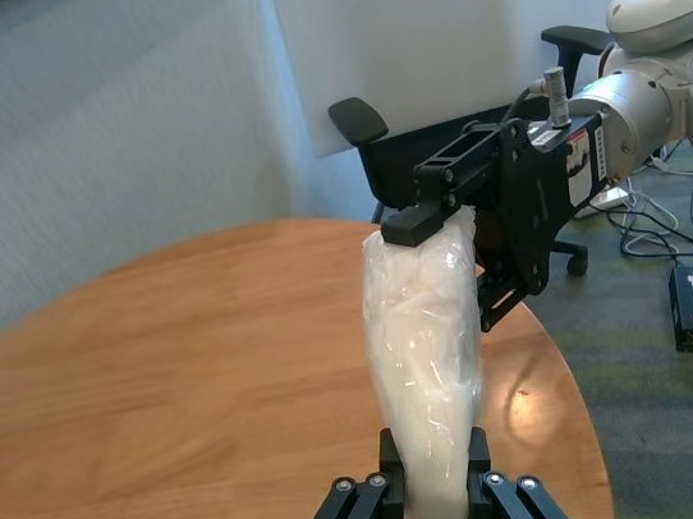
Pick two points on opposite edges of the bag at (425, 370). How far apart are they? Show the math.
Actual span ≈ 3.9 cm
Edge pixels: (372, 374), (481, 367)
Span in the image = √((481 − 372)² + (374 − 367)²) = 109 px
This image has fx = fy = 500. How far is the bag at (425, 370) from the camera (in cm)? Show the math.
Depth = focal length × actual span ÷ span in the image = 500 × 3.9 ÷ 109 = 17.9 cm
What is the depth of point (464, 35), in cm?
111.9
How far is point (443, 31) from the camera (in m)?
1.11
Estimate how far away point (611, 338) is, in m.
1.29
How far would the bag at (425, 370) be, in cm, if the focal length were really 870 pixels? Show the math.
Depth = focal length × actual span ÷ span in the image = 870 × 3.9 ÷ 109 = 31.1 cm
